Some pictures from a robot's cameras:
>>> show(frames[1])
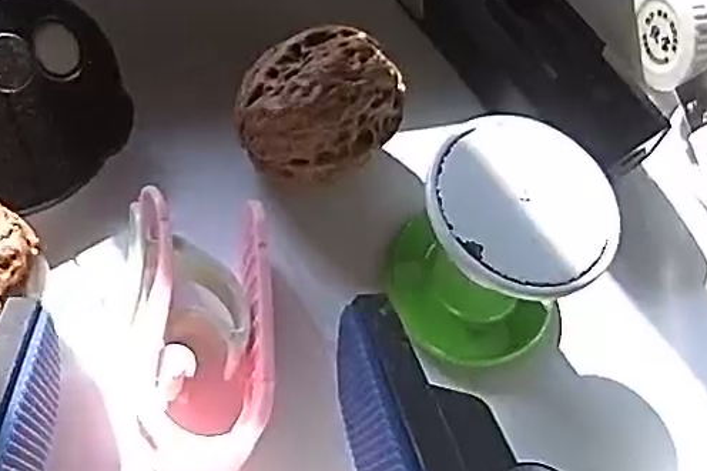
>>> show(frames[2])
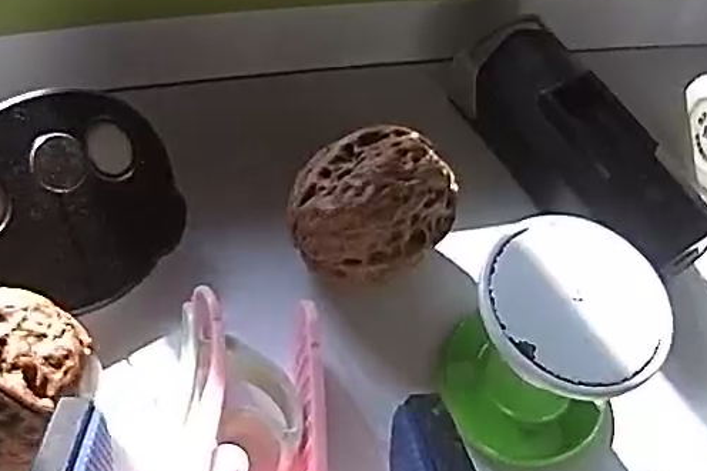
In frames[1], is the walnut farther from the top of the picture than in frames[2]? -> No
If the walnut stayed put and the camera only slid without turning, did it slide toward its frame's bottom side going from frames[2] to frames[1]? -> Yes
